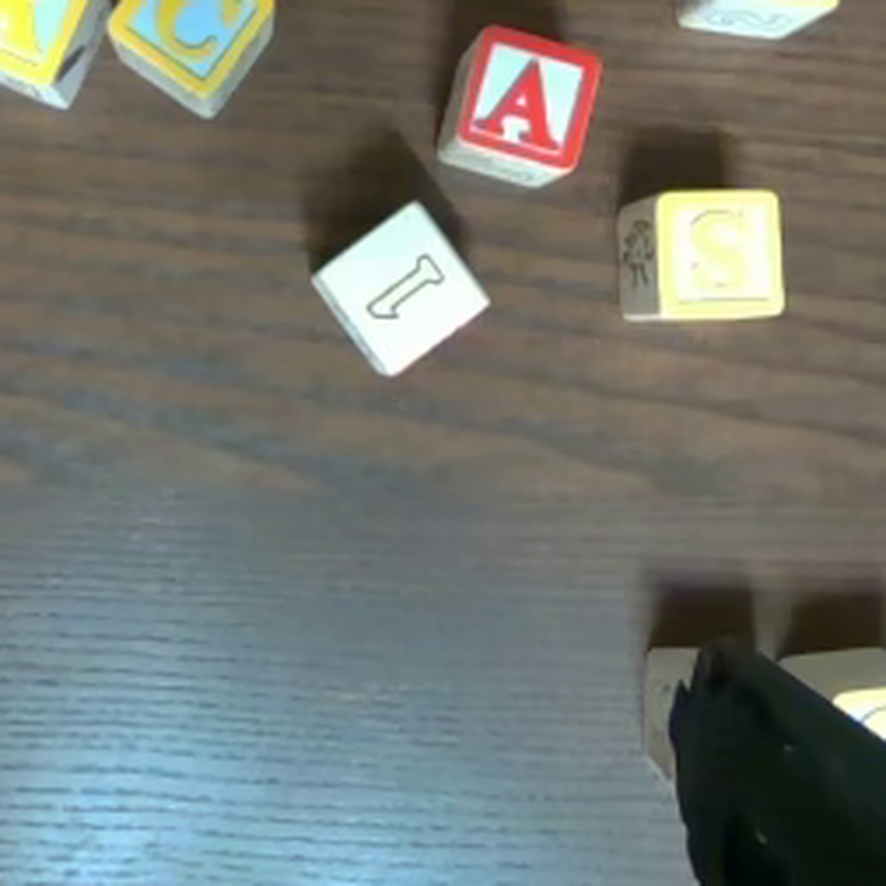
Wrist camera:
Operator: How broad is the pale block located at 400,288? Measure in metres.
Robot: I'd estimate 0.03 m.
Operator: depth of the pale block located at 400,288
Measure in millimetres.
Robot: It's about 265 mm away.
